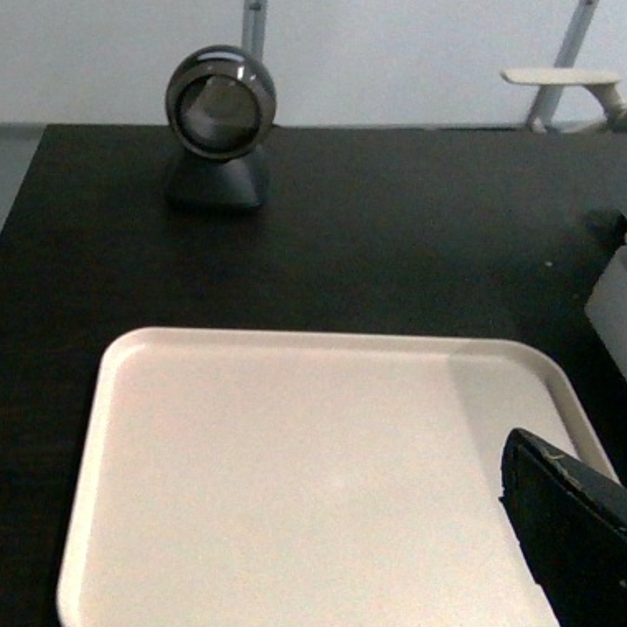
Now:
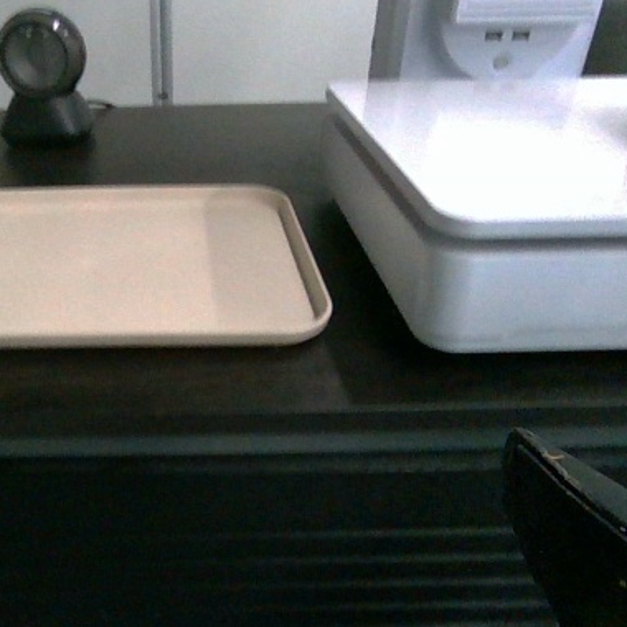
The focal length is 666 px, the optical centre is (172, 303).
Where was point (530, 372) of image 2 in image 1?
out of view
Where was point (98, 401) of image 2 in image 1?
out of view
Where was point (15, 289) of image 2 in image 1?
[265, 537]
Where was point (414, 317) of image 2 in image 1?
out of view
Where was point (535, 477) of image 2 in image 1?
on the gripper
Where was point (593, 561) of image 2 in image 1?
on the gripper
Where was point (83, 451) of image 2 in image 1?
out of view
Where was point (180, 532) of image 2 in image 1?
out of view
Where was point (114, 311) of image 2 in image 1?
[402, 599]
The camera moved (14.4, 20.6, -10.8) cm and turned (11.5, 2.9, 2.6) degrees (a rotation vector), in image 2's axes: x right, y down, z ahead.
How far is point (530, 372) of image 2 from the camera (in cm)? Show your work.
Match in image 1: out of view, so can't triangulate
Depth by eye ≈ 34.6 cm
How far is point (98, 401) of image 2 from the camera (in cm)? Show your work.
Match in image 1: out of view, so can't triangulate
Depth by eye ≈ 34.4 cm
